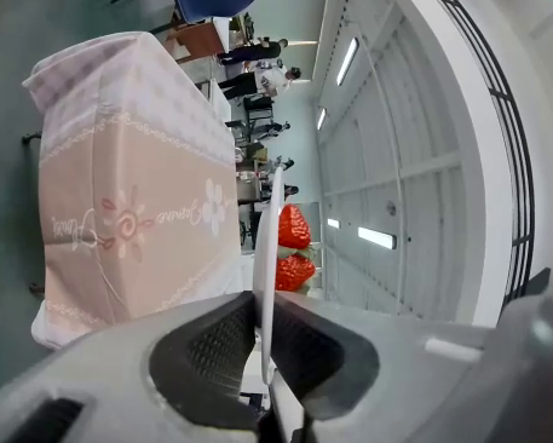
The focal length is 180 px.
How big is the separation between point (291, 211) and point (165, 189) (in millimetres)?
280

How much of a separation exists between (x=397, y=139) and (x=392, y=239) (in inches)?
55.61

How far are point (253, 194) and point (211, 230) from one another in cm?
301.1

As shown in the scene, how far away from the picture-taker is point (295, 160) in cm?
483.9

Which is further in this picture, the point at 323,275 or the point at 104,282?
the point at 323,275

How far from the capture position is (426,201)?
1924 millimetres

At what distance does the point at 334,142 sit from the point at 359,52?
247.9cm

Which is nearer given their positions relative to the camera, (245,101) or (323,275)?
(245,101)

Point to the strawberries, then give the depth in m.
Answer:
(289, 228), 0.139 m

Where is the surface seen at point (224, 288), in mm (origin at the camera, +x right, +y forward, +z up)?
(-175, 599, -234)

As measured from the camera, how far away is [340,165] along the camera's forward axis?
4.70 metres

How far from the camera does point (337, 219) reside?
4871mm

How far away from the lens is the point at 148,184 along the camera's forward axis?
25.6 cm

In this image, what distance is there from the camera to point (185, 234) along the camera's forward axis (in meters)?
0.38

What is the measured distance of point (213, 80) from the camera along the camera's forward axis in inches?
39.86

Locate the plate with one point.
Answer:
(268, 249)

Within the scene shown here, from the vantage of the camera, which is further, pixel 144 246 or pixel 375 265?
pixel 375 265

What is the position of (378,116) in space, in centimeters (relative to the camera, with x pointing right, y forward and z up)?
(176.1, 262.0, 172.6)

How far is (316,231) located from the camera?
5.26 m
